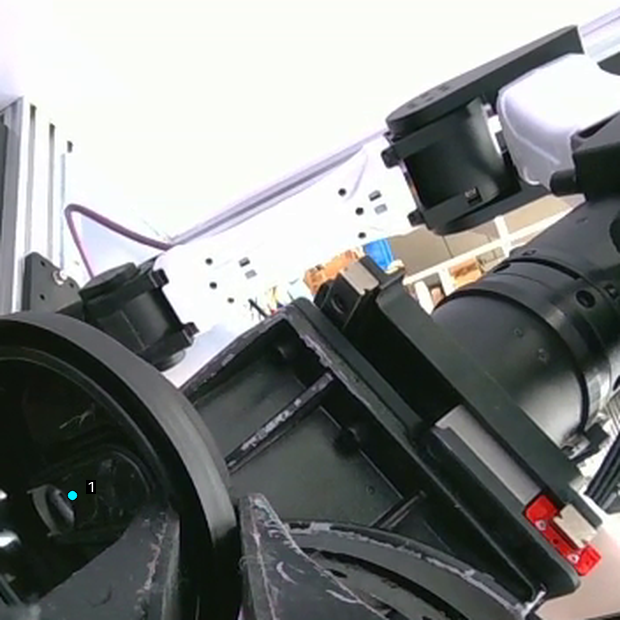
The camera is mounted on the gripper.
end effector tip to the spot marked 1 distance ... 1.7 in.
